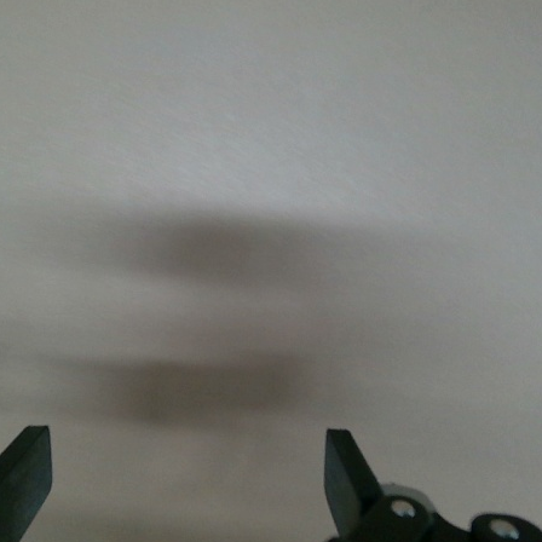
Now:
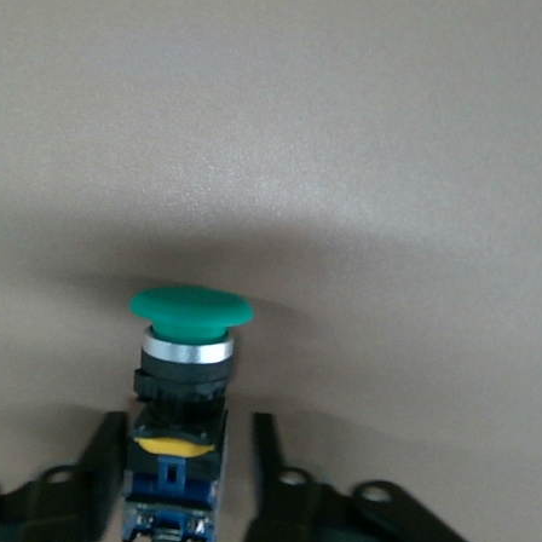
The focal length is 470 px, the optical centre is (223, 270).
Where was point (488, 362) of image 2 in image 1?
[96, 288]
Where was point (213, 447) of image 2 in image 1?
out of view
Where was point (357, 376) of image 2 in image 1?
[14, 305]
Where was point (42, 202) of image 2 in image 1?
out of view
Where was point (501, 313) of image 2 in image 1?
[99, 255]
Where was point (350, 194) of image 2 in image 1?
out of view
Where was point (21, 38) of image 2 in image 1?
out of view
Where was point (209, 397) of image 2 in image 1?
out of view
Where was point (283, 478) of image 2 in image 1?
on the gripper
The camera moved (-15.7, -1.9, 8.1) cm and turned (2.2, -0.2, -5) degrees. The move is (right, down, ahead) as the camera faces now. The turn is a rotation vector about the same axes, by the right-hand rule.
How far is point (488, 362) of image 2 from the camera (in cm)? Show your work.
Match in image 1: (96, 288)
Lens distortion: small
Corrected for the turn = (96, 288) rotated by (-2.2, 0.2, 5) degrees = (96, 295)
Disparity in x = 96 − 488 = -392 px
Pixels from centre = 96 − 223 = -127 px
Depth = (focal length × move right − pixels from centre × move ahead) ÷ disparity = (470 × (-15.7) − (-127) × 8.1) ÷ (-392) = (-7379 − (-1028.7)) ÷ (-392) = -6350.3 ÷ (-392) = 16.2 cm
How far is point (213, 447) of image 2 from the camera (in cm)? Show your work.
Match in image 1: out of view, so can't triangulate
Estimated depth ≈ 13.7 cm
